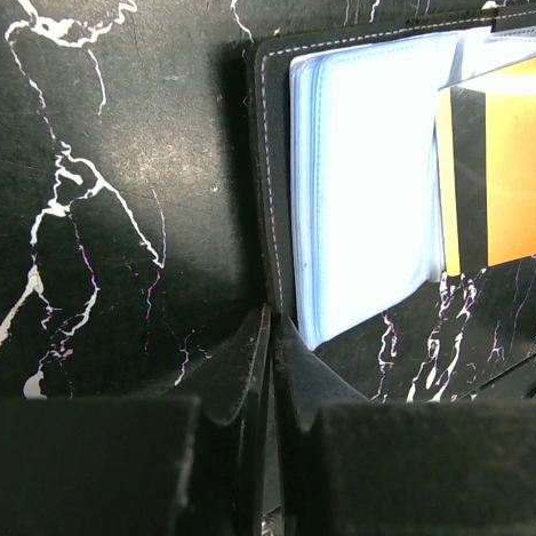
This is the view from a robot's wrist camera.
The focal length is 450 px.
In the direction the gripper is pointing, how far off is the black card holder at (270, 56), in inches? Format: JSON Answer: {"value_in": 1.0}
